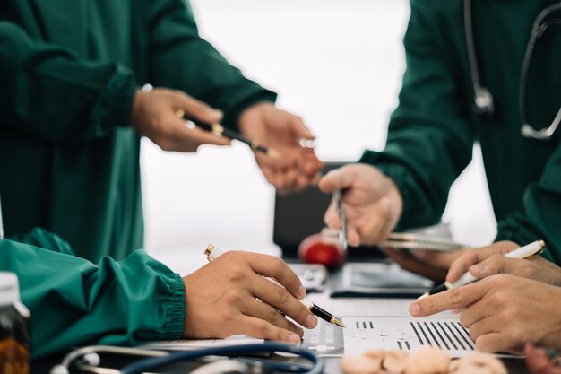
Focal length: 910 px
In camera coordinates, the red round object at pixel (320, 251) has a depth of one hundred twenty-four centimetres.
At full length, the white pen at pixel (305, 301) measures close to fourteen centimetres.
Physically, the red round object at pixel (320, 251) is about six centimetres in length.
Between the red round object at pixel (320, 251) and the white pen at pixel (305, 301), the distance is forty-five centimetres.
